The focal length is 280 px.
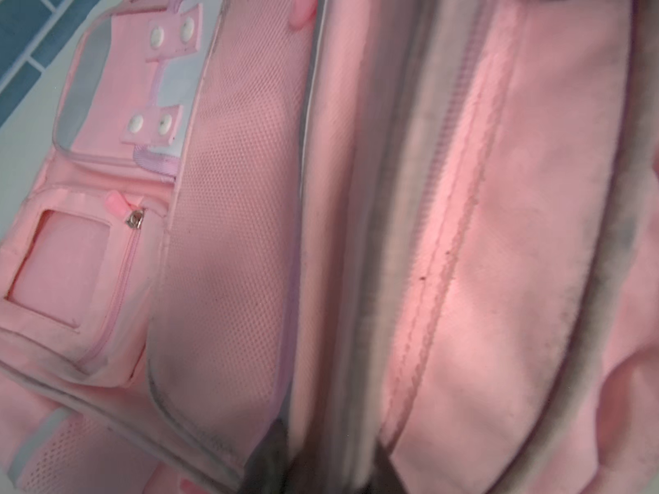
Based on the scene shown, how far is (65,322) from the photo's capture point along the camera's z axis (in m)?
0.167

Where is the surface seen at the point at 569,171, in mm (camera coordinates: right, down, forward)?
(59, -17, 73)

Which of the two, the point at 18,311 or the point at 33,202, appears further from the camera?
the point at 33,202

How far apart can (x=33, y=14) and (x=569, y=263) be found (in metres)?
0.561

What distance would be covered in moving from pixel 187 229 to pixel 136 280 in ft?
0.203

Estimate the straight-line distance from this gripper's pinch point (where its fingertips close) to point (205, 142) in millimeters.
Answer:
126

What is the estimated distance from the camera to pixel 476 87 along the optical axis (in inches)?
2.71

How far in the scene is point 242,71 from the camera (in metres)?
0.129

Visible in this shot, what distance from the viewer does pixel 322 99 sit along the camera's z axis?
0.279ft

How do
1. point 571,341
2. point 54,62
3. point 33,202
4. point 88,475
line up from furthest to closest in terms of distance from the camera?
point 54,62, point 33,202, point 88,475, point 571,341

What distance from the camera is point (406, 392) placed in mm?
82

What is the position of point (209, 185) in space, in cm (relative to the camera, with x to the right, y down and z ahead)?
(-5.6, -2.6, 12.8)

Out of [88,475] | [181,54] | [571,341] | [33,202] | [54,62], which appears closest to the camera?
[571,341]

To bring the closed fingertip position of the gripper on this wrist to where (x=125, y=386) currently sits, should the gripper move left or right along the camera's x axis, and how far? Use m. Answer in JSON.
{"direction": "left", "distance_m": 0.112}

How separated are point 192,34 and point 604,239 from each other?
211 millimetres

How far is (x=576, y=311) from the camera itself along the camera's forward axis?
72mm

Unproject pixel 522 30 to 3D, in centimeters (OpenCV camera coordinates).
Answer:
(4.5, -4.7, 7.1)

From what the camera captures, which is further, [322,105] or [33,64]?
[33,64]

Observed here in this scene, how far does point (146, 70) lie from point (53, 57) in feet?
1.098

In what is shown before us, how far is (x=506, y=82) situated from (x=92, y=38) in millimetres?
277

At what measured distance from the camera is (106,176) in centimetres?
18.2

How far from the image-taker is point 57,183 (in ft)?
0.644

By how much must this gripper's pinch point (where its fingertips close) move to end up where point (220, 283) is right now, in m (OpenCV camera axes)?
(-0.043, -0.043, 0.028)

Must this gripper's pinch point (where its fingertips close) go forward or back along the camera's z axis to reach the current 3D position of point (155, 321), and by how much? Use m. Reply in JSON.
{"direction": "forward", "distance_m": 0.046}

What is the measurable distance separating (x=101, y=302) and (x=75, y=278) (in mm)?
31

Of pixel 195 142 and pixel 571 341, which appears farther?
pixel 195 142

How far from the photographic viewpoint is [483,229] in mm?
76
